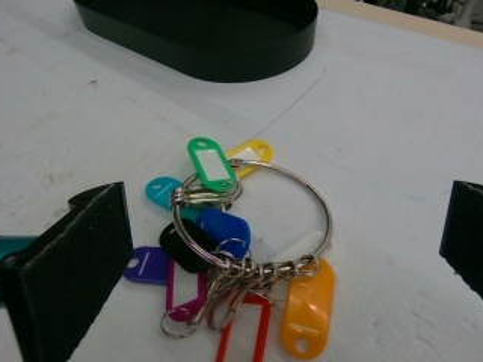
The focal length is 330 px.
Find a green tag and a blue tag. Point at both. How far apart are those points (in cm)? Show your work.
Green tag: pixel (216, 172), depth ≈ 19.7 cm
Blue tag: pixel (225, 227), depth ≈ 16.9 cm
Difference in the image plane ≈ 3.0 cm
Depth difference = 19.7 - 16.9 = 2.8 cm
Total distance = sqrt(difference in the image plane^2 + depth difference^2) = sqrt(3.0^2 + 2.8^2) = 4.1 cm
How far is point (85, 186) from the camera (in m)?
0.219
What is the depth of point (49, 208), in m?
0.208
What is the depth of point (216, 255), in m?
0.155
